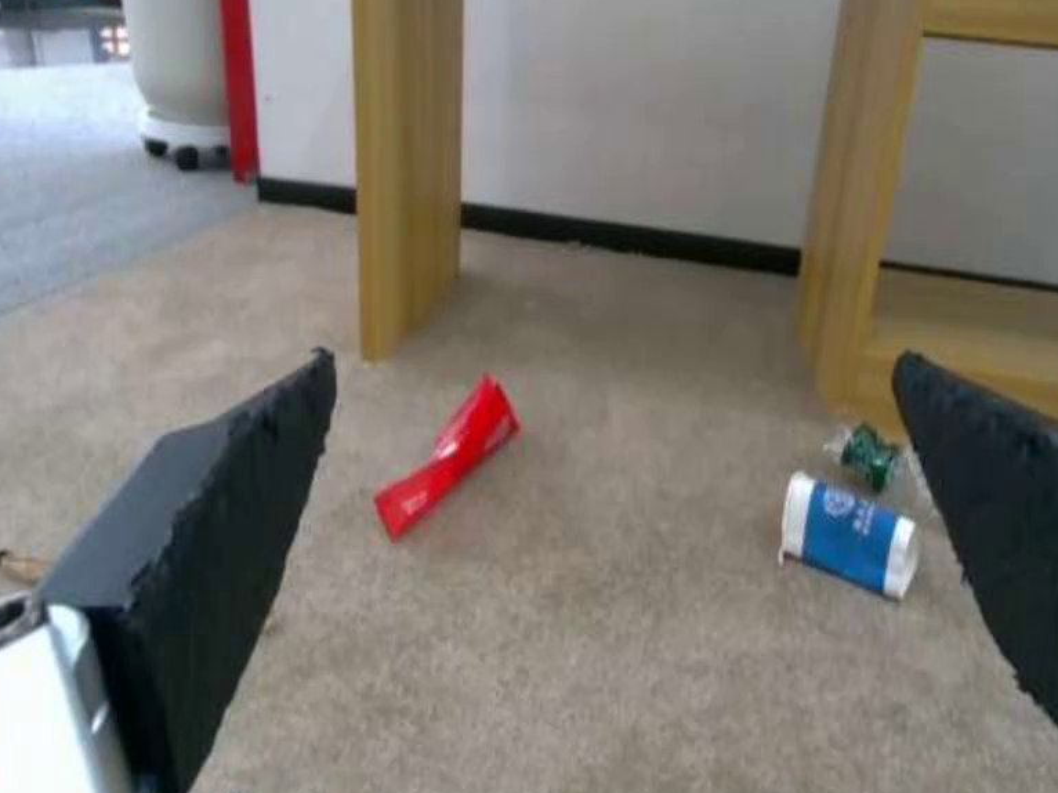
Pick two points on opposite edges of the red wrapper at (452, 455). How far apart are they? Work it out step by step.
Actual size ≈ 20.0 cm
Endpoints: (386, 529), (506, 395)
Size in the image = sqrt((506 - 386)^2 + (529 - 395)^2) = 180 px
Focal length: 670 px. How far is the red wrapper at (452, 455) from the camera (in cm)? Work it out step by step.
Distance = focal length * actual size / size in the image = 670 * 20.0 / 180 = 74.4 cm
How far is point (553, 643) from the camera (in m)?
0.56
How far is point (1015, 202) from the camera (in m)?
1.35
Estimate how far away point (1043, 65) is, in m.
1.28
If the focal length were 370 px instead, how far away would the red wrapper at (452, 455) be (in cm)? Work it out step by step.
Distance = focal length * actual size / size in the image = 370 * 20.0 / 180 = 41.1 cm
